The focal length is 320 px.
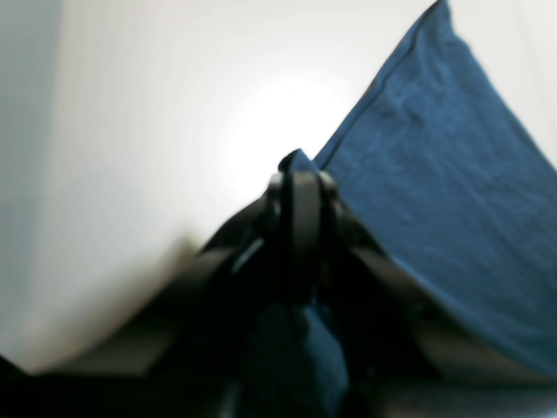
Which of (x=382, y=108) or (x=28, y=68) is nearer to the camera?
(x=28, y=68)

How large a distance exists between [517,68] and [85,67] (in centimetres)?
38.3

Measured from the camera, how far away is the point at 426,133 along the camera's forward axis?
24.3 centimetres

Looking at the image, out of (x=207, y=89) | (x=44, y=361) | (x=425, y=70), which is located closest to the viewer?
(x=44, y=361)

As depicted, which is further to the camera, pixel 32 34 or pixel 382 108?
pixel 382 108

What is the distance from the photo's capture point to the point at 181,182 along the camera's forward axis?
0.17m

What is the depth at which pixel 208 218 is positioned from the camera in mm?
169

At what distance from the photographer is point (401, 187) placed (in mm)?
225

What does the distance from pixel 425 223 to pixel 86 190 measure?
0.21 meters

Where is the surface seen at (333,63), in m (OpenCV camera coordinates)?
(0.039, -0.103, 0.222)

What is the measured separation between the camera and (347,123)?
0.22m

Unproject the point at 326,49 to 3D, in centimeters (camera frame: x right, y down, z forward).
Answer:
(3.5, -11.3, 22.2)

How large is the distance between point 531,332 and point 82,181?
1.152 ft

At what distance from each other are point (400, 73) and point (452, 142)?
7.1 centimetres

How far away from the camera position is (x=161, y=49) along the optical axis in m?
0.18

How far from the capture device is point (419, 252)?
0.730 feet

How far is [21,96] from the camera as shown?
0.15m

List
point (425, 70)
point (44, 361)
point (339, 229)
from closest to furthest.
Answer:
point (339, 229)
point (44, 361)
point (425, 70)

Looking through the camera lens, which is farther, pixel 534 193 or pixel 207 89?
pixel 534 193

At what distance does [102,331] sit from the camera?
14.2 centimetres

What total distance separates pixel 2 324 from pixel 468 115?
33.4cm

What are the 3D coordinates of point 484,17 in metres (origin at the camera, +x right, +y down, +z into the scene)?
(0.208, -0.193, 0.307)

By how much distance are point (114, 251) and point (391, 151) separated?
0.613 ft
